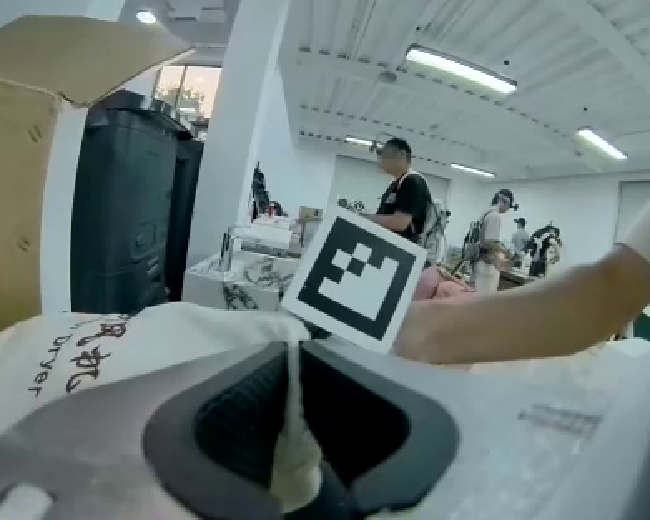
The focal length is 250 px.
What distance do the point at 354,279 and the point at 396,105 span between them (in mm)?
3864

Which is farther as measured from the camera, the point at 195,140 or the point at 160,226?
the point at 195,140

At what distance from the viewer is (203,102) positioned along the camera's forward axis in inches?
117.48

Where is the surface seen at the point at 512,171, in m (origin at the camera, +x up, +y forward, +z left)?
(1.455, 3.957, -3.485)

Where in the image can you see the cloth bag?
(87, 364)

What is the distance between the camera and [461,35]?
1623 millimetres

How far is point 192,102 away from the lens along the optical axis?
296.4cm

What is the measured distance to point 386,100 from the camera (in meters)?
3.075

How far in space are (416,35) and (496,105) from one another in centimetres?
157.3

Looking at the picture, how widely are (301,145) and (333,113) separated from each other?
2.486ft

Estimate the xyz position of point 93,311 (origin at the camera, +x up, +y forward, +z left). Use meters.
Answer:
(-0.195, 0.597, 0.708)

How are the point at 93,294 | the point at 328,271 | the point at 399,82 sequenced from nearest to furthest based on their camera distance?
the point at 328,271 < the point at 93,294 < the point at 399,82

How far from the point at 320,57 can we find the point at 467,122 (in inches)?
92.48

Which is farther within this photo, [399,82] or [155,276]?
[399,82]

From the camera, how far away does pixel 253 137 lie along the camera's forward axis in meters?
1.098

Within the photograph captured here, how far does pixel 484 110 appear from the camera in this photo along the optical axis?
8.975 ft

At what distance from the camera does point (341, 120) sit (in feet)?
12.334

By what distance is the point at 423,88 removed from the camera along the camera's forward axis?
2.536 m
